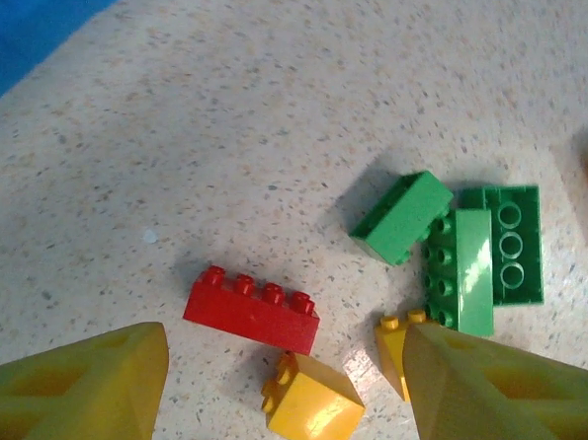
- distance from camera to the small yellow brick at pixel [314, 402]: 18.3 cm
- the small yellow brick at pixel [314, 402] lateral offset from jaws: 1.5 cm to the right
- the long red four-stud brick at pixel [250, 311] from gripper fingertips: 9.2 cm
- the small yellow brick at pixel [314, 402] offset above or below gripper aim (wrist camera): 9.5 cm down
